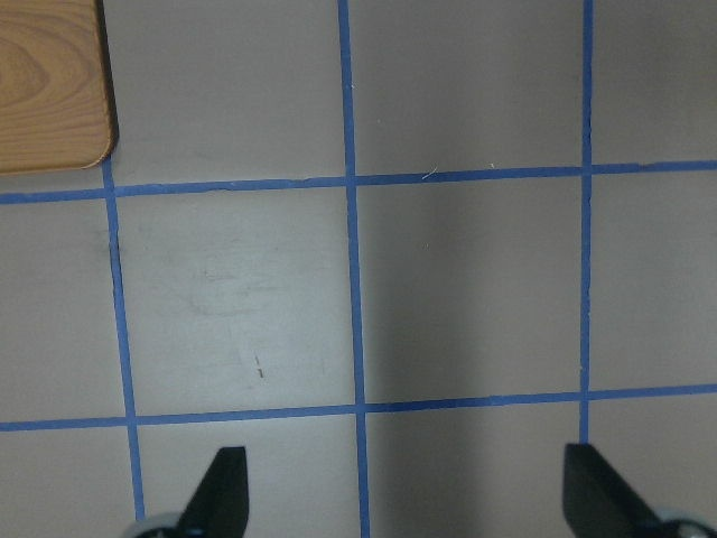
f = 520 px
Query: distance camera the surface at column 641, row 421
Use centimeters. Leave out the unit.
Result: 56.2
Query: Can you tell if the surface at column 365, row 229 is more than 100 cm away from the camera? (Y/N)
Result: N
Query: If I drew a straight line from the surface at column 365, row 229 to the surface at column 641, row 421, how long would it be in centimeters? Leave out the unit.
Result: 36.6
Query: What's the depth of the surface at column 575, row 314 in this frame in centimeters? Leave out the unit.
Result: 54.6
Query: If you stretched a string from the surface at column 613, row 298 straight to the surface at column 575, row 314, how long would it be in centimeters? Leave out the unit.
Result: 4.3
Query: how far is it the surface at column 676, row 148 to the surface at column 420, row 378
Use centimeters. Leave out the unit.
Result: 35.4
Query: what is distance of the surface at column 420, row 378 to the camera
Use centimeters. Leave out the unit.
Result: 54.9
